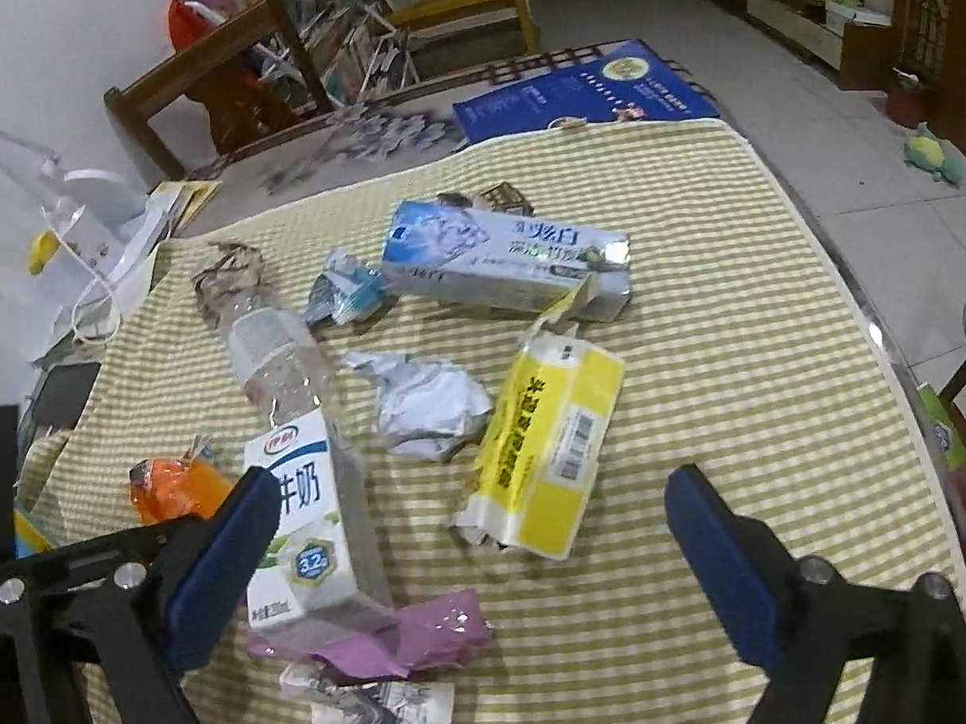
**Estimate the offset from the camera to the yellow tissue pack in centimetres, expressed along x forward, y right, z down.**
(23.8, 3.8, 5.7)

